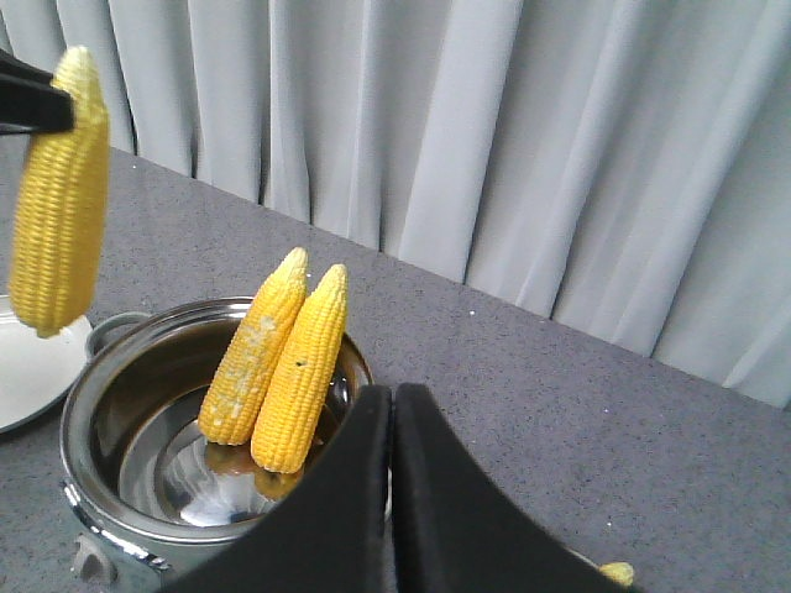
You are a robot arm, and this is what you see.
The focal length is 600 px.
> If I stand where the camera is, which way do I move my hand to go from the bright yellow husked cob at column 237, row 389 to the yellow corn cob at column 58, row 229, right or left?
left
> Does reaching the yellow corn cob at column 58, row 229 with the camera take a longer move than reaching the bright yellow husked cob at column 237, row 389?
no
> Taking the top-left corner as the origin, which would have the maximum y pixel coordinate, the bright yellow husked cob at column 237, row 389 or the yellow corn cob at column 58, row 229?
the bright yellow husked cob
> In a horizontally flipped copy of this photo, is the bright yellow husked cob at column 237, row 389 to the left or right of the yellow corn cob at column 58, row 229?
left
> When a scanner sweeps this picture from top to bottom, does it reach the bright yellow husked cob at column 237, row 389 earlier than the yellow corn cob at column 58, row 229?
no
